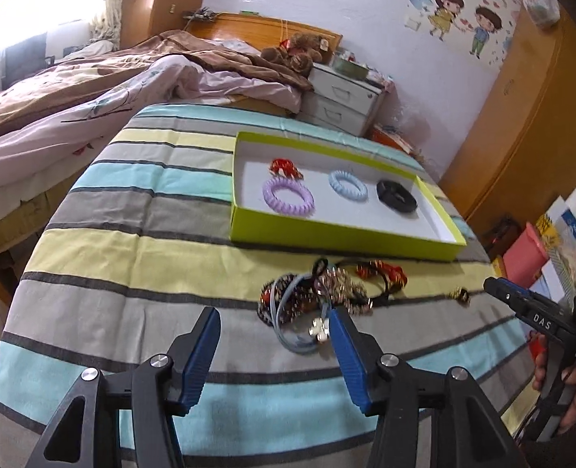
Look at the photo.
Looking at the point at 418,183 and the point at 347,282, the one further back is the point at 418,183.
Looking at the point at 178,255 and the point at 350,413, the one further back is the point at 178,255.
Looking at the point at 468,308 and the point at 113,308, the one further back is the point at 468,308.
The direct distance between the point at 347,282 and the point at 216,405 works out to thirteen centimetres.
